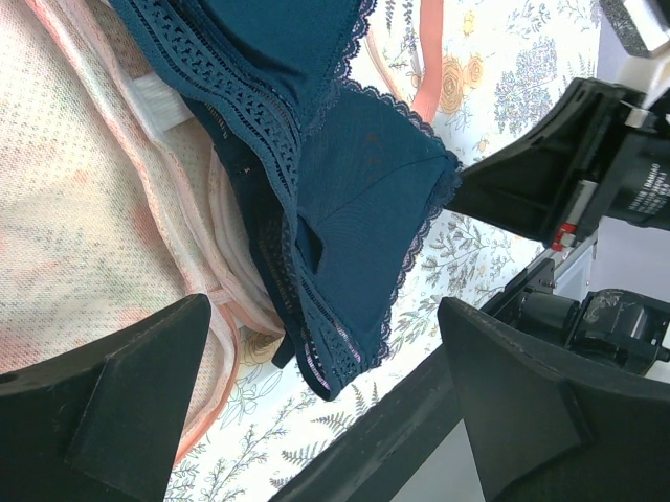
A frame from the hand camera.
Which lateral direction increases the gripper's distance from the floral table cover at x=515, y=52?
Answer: left
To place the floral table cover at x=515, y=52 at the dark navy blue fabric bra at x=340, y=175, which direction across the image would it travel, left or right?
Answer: left
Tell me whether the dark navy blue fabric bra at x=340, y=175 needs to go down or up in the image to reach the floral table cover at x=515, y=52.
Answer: up
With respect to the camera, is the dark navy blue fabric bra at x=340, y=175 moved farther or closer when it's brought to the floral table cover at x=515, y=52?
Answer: farther
